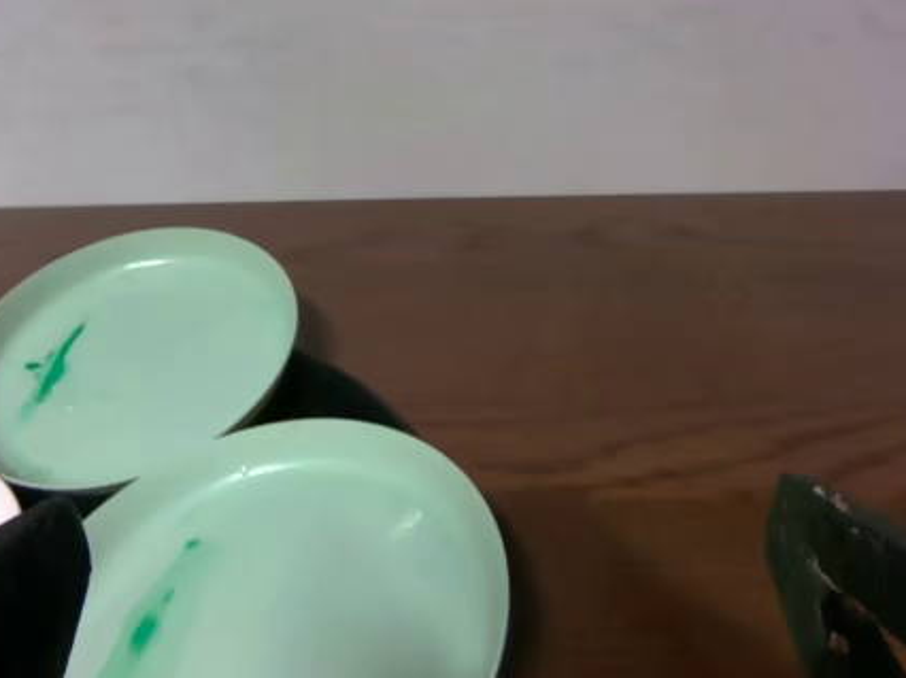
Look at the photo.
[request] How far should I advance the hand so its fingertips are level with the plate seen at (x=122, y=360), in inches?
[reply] 10.2 inches.
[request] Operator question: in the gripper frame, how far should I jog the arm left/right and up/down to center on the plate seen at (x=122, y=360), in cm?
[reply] 16.0 centimetres left / 12.2 centimetres down.
